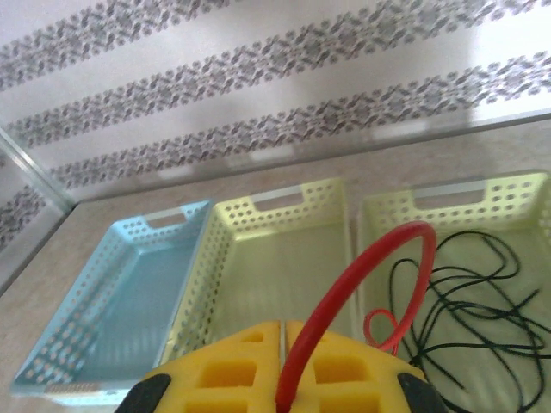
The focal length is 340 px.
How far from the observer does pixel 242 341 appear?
3.04 inches

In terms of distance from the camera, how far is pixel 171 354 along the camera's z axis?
366 millimetres

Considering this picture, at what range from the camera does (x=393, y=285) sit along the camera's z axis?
416mm

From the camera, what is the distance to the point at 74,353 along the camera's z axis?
1.568ft

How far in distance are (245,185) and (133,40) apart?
0.333 m

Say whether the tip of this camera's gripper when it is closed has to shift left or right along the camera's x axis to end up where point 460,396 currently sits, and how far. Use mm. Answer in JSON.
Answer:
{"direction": "right", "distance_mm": 171}

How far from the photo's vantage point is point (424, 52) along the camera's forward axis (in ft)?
1.741

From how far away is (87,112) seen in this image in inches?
28.38

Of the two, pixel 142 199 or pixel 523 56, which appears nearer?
pixel 523 56

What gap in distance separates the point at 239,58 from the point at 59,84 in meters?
0.391

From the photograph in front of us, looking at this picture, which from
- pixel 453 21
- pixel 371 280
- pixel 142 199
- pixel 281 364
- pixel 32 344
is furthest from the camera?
pixel 142 199

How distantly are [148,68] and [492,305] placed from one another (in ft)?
2.151

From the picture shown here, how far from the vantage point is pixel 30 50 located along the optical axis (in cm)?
64.3

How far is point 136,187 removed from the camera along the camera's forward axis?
851 millimetres

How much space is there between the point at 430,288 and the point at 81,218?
800 millimetres

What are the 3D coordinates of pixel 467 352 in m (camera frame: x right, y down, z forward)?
(0.192, 0.143, 0.336)

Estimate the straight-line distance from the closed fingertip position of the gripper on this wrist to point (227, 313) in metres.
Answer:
0.397

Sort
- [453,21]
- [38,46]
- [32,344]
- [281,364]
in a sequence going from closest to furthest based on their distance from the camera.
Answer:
1. [281,364]
2. [453,21]
3. [32,344]
4. [38,46]

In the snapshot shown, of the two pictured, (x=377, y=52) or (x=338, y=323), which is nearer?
(x=338, y=323)

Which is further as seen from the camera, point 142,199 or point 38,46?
point 142,199

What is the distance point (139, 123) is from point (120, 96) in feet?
0.210

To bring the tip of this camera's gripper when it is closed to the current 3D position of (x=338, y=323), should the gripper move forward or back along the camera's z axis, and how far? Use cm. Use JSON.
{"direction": "forward", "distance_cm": 30.9}

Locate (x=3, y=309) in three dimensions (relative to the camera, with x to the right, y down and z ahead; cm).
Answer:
(-54.2, 19.7, 66.5)

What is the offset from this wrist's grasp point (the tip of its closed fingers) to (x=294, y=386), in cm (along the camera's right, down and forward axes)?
(0.3, -0.5, -3.6)

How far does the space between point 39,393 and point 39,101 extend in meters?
0.610

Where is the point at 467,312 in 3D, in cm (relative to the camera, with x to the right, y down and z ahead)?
(20.5, 11.0, 36.0)

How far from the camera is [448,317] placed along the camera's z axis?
1.201ft
